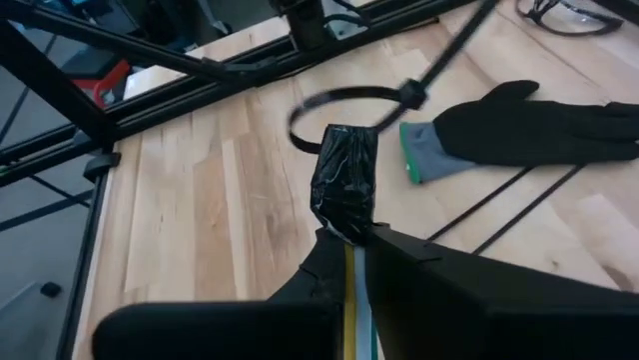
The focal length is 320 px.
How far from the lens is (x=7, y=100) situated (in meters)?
2.56

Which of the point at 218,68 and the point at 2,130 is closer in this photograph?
the point at 218,68

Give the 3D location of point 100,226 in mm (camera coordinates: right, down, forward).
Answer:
(-291, 58, 423)

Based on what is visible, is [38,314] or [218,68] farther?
[38,314]

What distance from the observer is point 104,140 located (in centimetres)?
51.0

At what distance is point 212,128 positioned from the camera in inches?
18.80

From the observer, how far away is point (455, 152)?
34.4 centimetres

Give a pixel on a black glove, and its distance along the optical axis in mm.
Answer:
[539,130], 320 mm

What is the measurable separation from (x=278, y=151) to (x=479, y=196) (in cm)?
24.1

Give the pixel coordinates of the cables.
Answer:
(344, 195)

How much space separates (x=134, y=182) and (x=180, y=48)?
2.10 metres

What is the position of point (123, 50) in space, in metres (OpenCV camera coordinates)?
(-0.259, -0.173, 0.420)

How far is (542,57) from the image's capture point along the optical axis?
0.40 meters

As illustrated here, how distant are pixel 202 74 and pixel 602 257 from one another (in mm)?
508

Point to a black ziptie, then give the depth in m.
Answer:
(349, 105), 0.433 m

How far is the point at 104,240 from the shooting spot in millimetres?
406

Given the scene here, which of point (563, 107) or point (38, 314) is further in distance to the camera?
point (38, 314)

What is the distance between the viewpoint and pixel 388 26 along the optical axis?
491 mm

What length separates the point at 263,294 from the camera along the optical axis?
1.037 ft

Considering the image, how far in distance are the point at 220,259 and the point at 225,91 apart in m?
0.28
